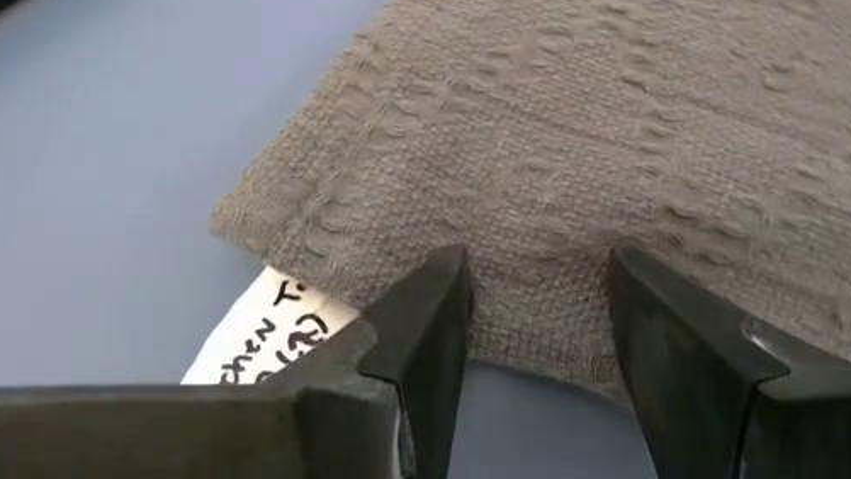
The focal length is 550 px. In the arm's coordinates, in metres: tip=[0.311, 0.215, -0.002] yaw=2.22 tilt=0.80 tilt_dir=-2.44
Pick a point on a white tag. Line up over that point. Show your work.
White tag: pixel (272, 333)
Where the gripper would land: (534, 279)
Offset right in the picture: about -0.053 m
Offset up in the picture: about -0.011 m
Picture right, in the arm's axes = (cos(yaw), sin(yaw)) = (cos(2.22), sin(2.22)) = (-0.605, 0.797)
Picture up, in the arm's axes = (-sin(yaw), cos(yaw)) = (-0.797, -0.605)
Move = offset right * picture right + offset up * picture up = -0.053 * (-0.605, 0.797) + (-0.011) * (-0.797, -0.605) = (0.041, -0.036) m
New position = tip + move = (0.311, 0.215) + (0.041, -0.036) = (0.352, 0.179) m
Length of the move = sqrt(0.041^2 + (-0.036)^2) = 0.055 m
Lined up to begin with (within 0.02 m)? 0.055 >= 0.02, so no
